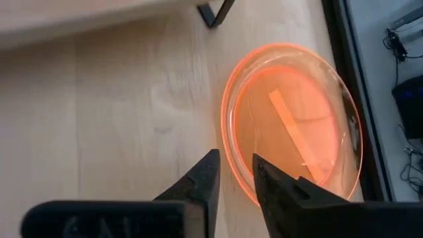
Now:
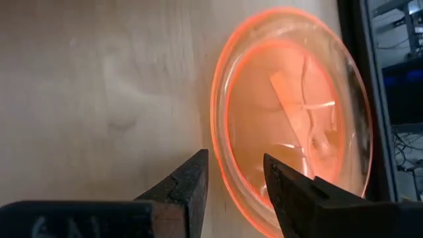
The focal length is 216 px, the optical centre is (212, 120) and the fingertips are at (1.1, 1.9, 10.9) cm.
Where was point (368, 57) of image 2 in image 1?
[355, 75]
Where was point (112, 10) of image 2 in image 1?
[155, 55]
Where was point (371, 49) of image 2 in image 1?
[358, 70]
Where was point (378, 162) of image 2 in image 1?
[368, 157]
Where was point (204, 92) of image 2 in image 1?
[217, 107]
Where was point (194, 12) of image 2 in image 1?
[210, 51]
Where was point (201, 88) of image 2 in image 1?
[214, 105]
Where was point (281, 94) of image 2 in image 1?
[276, 107]
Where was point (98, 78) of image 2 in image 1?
[148, 100]
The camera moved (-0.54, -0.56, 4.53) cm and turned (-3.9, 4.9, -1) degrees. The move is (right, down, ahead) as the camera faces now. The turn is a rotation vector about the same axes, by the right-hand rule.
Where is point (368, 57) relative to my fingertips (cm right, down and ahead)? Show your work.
Match in image 1: (355, 75)
Lens distortion: small
With the camera's turn undone = (355, 75) rotated by (3.9, -4.9, 1) degrees = (333, 64)
Shift in x = 333 − 368 = -35 px
Pixels from centre = 333 − 212 = 121 px
Depth = (focal length × move right − pixels from centre × move ahead) / shift = (216 × (-0.54) − 121 × 4.53) / (-35) = (-116.64 − 548.13) / (-35) = -664.77 / (-35) = 19.0 cm
Right of the camera ≈ 14.0 cm
Down from the camera ≈ -5.6 cm
From the fingertips = (right, down, depth) − fingertips = (14.0, -5.6, 19.0) − (1.1, 1.9, 10.9) = (12.9, -7.5, 8.1) cm
Would the fingertips close on that exact spot? no
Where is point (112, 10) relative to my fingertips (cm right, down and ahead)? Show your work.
Match in image 1: (155, 55)
Lens distortion: small
With the camera's turn undone = (155, 55) rotated by (3.9, -4.9, 1) degrees = (134, 35)
Shift in y = 35 − 10 = 25 px
Pixels from centre = 35 − 120 = -85 px
Depth = (focal length × move down − pixels from centre × move ahead) / shift = (216 × (-0.56) − (-85) × 4.53) / 25 = (-120.96 − (-385.05)) / 25 = 264.09 / 25 = 10.6 cm
Right of the camera = (x − centre x) × depth / focal length = (112 − 212) × 10.6 / 216 = -4.9 cm
Down from the camera = (y − centre y) × depth / focal length = (10 − 120) × 10.6 / 216 = -5.4 cm
From the fingertips = (right, down, depth) − fingertips = (-4.9, -5.4, 10.6) − (1.1, 1.9, 10.9) = (-6.0, -7.3, -0.3) cm
Would the fingertips close on that exact spot? no
